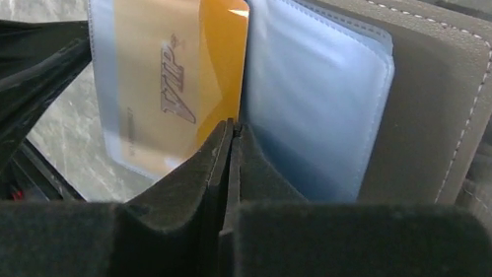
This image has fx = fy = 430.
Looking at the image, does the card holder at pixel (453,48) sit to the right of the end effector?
yes
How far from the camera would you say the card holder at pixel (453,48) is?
101 mm
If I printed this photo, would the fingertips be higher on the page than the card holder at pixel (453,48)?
no
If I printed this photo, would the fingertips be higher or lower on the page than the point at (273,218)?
higher
